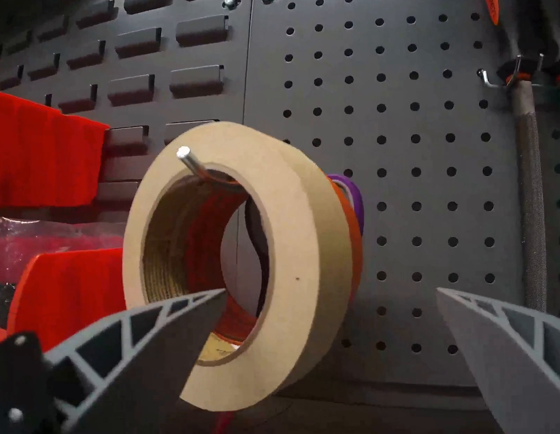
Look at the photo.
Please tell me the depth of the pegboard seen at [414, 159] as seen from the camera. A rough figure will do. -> roughly 24cm
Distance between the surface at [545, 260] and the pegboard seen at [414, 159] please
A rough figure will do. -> roughly 11cm
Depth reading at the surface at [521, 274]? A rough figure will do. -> roughly 21cm
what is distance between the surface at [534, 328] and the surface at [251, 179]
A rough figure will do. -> roughly 10cm
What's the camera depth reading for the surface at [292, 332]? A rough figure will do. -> roughly 12cm
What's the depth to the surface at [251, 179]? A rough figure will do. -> roughly 13cm
